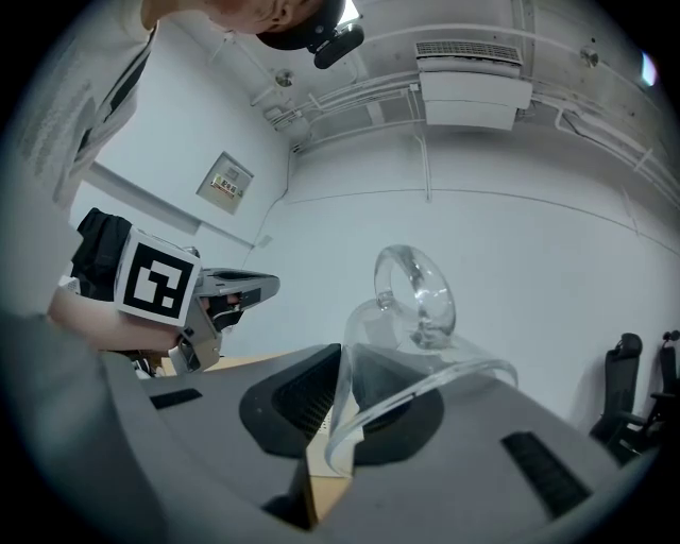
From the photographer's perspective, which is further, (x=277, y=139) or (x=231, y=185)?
(x=277, y=139)

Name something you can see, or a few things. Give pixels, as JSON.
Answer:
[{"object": "handle", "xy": [415, 295]}]

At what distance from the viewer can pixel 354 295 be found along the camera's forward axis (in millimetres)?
1153

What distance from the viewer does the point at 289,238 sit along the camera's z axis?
1.672m

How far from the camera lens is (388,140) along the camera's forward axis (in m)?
1.498

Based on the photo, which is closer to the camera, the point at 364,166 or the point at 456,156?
the point at 456,156

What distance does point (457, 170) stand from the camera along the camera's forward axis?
1.066 m

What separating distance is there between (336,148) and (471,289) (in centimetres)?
218.9

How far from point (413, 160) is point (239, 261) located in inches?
83.05

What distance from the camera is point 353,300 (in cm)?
114.5

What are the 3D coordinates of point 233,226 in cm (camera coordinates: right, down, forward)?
(-117.9, -45.7, 152.8)

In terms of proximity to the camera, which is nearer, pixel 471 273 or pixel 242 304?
pixel 242 304

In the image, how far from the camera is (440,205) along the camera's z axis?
1063 mm

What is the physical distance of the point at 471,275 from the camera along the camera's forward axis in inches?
33.16

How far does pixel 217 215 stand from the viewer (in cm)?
136.6

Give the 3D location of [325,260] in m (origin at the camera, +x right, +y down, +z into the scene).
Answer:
(-0.136, -0.068, 1.365)

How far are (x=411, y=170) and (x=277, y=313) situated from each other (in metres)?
1.816

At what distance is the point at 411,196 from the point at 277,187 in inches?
65.81
